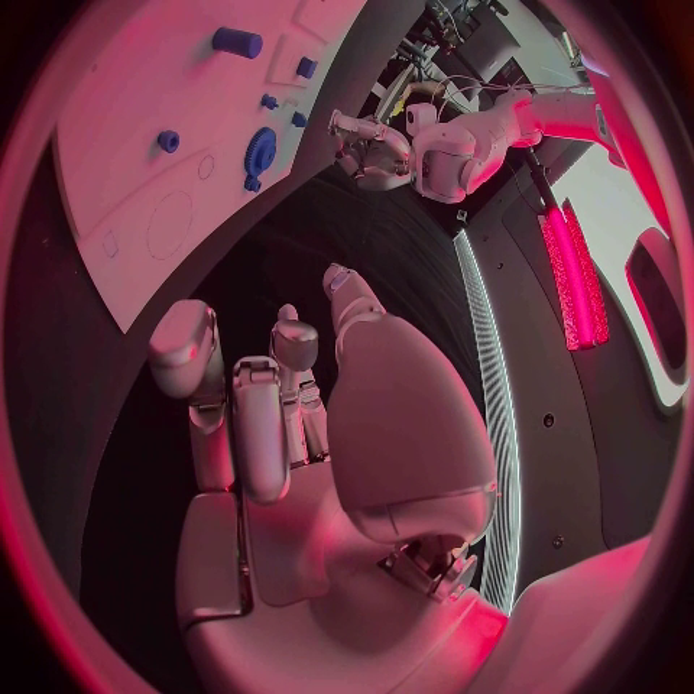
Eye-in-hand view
**Question:** the depth at the point at column 487, row 313 (cm)? A rough figure will do. Return JSON.
**Answer:** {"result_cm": 150}

**Question:** what's the real distance the point at column 467, row 263 to the point at column 487, row 313
Measure in cm. A rough figure will do. Return JSON.
**Answer:** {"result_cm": 78}

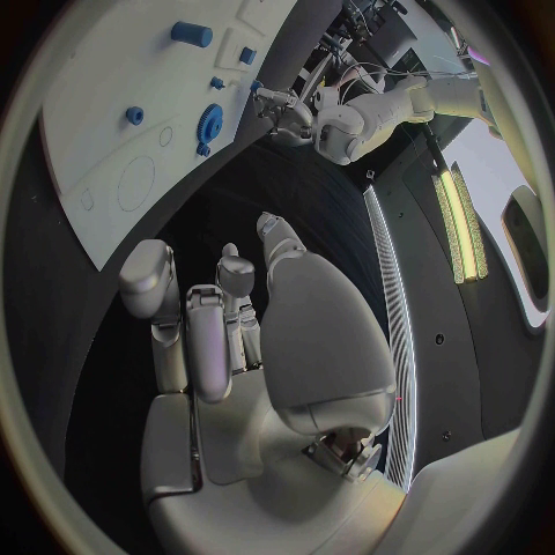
**Question:** the depth at the point at column 319, row 185 (cm)? A rough figure will do. Return JSON.
**Answer:** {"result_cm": 139}

**Question:** what's the real distance the point at column 319, row 185 to the point at column 258, row 143
Measure in cm. A rough figure will do. Return JSON.
**Answer:** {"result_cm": 67}

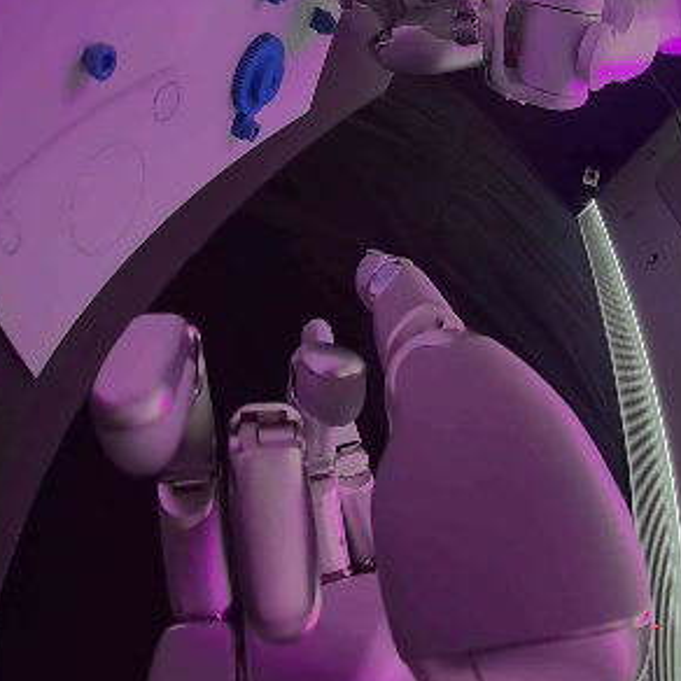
**Question:** the depth at the point at column 546, row 264 (cm)? A rough figure will do. Return JSON.
**Answer:** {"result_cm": 138}

**Question:** what's the real distance the point at column 546, row 264 to the point at column 171, row 194
Measure in cm. A rough figure will do. Return JSON.
**Answer:** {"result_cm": 166}

